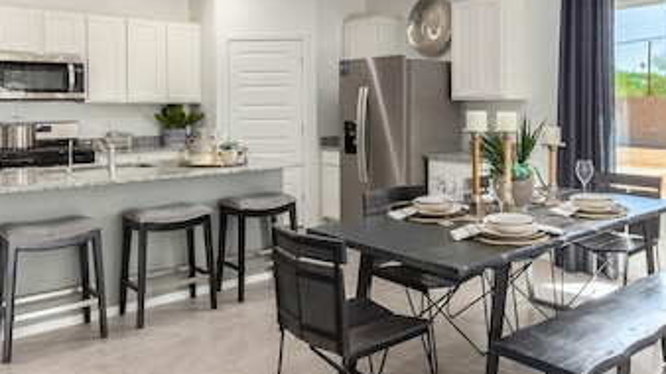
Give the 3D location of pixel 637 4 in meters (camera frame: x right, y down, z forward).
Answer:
(2.27, -1.36, 4.56)

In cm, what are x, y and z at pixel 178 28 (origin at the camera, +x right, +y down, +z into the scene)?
(-160, -166, 672)

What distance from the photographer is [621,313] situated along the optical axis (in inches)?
101

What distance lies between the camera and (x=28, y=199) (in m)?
3.86

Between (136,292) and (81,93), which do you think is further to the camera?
(81,93)

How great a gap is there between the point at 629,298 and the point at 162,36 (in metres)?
5.35

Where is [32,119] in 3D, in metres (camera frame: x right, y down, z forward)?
(-2.85, -0.65, 6.24)

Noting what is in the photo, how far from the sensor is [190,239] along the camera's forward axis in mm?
4482

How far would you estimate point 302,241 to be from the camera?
232cm

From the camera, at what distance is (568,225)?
287 cm

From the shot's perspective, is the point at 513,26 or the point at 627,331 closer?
the point at 627,331

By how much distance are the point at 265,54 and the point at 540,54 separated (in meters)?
2.84

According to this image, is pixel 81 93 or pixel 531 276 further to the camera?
pixel 81 93

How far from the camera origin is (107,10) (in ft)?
21.7

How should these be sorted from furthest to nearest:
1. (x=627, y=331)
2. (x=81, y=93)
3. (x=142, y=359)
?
(x=81, y=93) → (x=142, y=359) → (x=627, y=331)

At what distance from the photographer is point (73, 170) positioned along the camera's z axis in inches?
172

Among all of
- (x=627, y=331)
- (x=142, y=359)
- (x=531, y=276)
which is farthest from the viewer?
(x=531, y=276)

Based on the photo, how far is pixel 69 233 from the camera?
362cm

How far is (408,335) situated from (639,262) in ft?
9.99

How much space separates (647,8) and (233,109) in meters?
4.02

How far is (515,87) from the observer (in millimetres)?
5310

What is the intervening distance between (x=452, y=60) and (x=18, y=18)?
3.94 m

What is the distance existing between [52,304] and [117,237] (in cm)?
55
